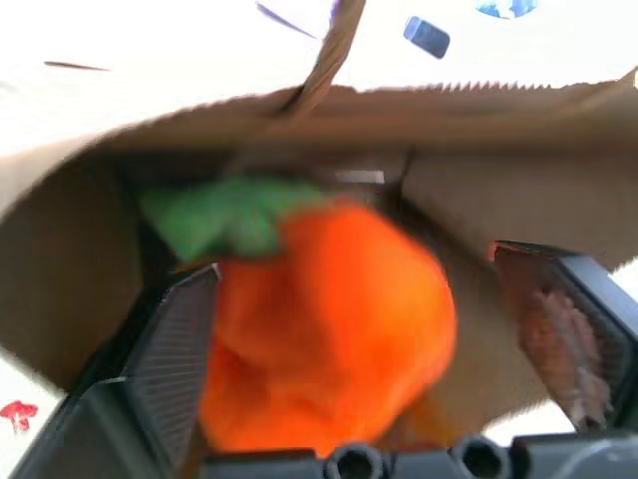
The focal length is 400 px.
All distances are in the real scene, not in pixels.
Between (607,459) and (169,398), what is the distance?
72 millimetres

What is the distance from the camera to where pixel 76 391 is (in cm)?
5.8

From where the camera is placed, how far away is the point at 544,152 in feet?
0.455

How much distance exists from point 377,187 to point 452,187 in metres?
0.045

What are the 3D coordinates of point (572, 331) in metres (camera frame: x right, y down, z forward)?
(0.049, 0.017, 0.072)

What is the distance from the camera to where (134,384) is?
63mm

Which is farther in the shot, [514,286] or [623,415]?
[514,286]

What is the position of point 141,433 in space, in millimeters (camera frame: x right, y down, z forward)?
(-29, 33, 66)

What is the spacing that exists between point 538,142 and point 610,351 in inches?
3.53

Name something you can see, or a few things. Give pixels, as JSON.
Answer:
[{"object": "paper bag", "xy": [299, 119]}, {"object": "orange plush toy", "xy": [329, 329]}]

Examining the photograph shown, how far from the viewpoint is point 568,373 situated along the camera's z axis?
0.073 metres

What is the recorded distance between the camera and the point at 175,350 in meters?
0.078

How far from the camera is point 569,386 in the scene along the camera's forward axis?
0.073 m

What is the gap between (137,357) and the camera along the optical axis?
6.4 cm

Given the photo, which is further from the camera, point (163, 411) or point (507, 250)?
point (507, 250)

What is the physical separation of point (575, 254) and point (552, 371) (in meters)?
0.024

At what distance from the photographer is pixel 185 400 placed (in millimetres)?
80
